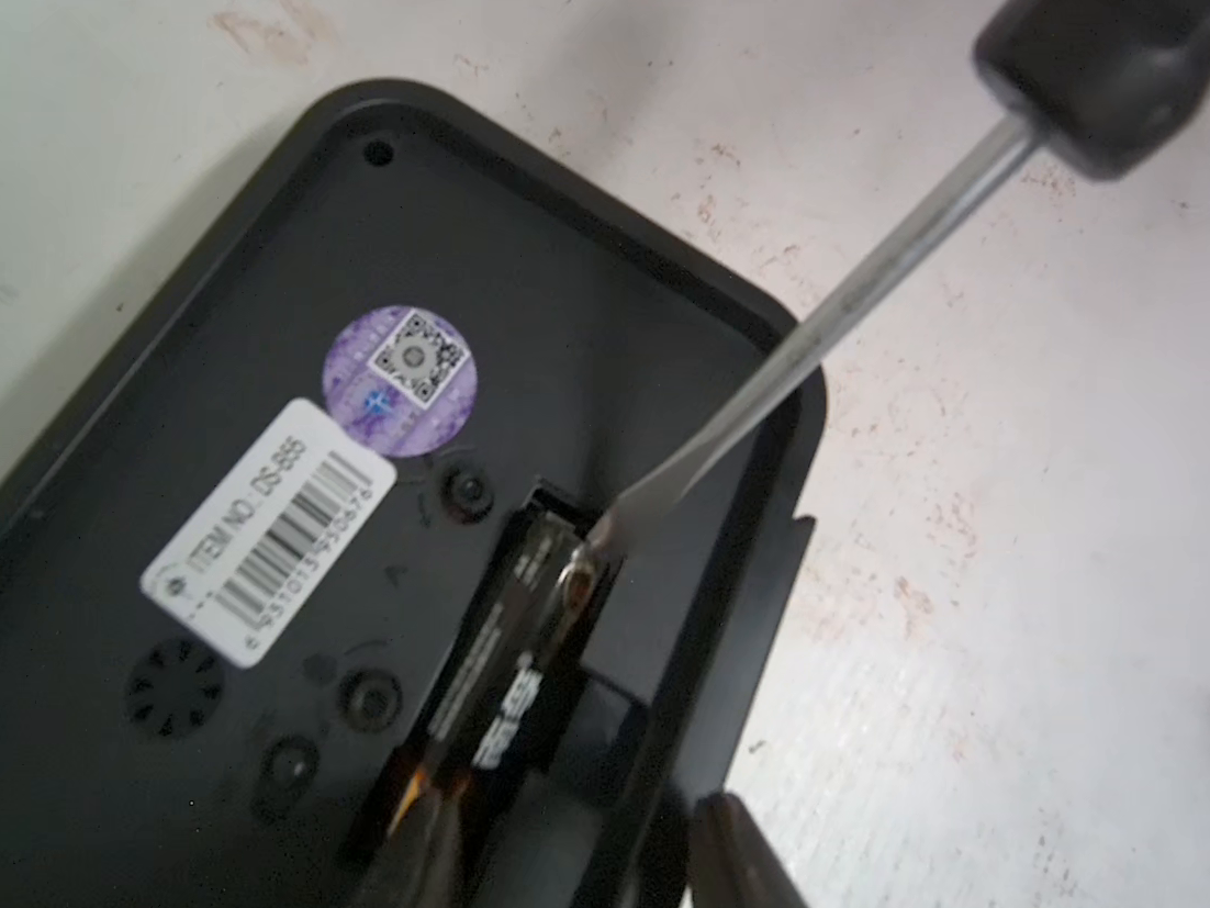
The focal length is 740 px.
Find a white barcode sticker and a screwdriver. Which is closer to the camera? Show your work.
White barcode sticker: at (267, 536), depth ≈ 10.4 cm
Screwdriver: at (1101, 51), depth ≈ 6.9 cm
Depths: 6.9 < 10.4
Answer: screwdriver
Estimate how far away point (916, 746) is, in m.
0.153
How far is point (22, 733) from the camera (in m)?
0.092
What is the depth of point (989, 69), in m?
0.076
